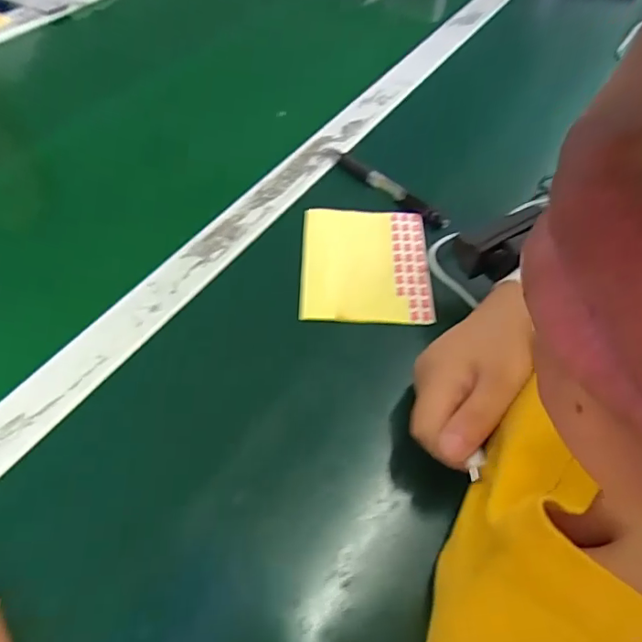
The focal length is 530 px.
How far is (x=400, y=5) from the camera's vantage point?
2.868 feet

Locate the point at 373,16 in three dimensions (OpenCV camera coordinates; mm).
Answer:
(87, -501, 880)

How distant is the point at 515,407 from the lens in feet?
0.961

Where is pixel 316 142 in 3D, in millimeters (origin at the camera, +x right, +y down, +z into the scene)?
(-4, -175, 523)

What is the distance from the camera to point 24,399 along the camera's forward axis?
348 mm

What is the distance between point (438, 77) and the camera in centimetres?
62.5

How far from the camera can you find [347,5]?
0.841m

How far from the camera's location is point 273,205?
1.546 ft

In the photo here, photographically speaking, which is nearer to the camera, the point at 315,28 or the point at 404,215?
the point at 404,215

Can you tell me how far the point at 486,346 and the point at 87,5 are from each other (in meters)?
0.709

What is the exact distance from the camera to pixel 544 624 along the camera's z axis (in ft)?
0.641

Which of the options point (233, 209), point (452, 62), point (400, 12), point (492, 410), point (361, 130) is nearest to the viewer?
point (492, 410)

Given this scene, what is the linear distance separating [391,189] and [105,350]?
279mm

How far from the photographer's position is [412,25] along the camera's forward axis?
934 mm

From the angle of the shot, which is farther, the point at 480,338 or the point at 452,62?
the point at 452,62

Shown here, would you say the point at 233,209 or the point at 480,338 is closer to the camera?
the point at 480,338

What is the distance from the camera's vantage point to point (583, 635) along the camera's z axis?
18.1 centimetres

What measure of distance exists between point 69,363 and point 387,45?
0.851 meters

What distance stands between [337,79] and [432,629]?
3.260 feet

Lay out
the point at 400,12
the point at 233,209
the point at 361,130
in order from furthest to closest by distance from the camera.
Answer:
the point at 400,12 > the point at 361,130 > the point at 233,209

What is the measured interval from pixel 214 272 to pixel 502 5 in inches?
23.49

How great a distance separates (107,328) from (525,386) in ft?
0.933

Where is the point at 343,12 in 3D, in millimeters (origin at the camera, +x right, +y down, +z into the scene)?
(36, -501, 867)
